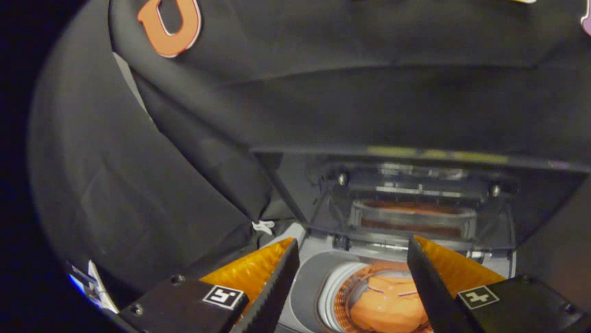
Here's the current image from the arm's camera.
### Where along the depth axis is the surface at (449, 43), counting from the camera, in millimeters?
The depth is 263 millimeters.

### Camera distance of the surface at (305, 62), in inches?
Estimated at 17.0 inches.

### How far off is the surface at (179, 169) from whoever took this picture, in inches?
The depth is 37.5 inches.

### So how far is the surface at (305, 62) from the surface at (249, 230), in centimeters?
Around 118.5 centimeters, point to point.

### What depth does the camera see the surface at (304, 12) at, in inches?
Roughly 13.0 inches.

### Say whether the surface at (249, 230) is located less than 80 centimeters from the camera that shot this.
no

